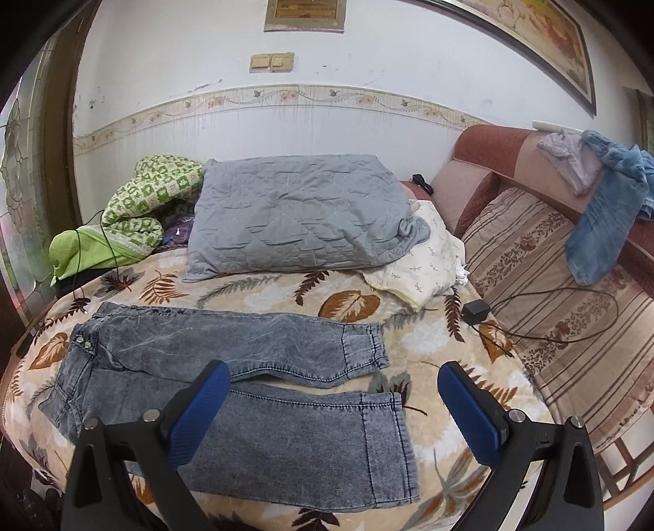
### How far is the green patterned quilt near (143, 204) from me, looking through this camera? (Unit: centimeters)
57.6 centimetres

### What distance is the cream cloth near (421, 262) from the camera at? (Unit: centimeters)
57.9 centimetres

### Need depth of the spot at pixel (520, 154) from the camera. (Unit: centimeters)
53.8 centimetres

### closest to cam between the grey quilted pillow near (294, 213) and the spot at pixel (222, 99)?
The grey quilted pillow near (294, 213)

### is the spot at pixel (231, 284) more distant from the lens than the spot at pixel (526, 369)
Yes

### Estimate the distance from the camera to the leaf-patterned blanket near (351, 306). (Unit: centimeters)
55.5 centimetres

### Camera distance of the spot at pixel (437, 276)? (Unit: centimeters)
56.4 centimetres

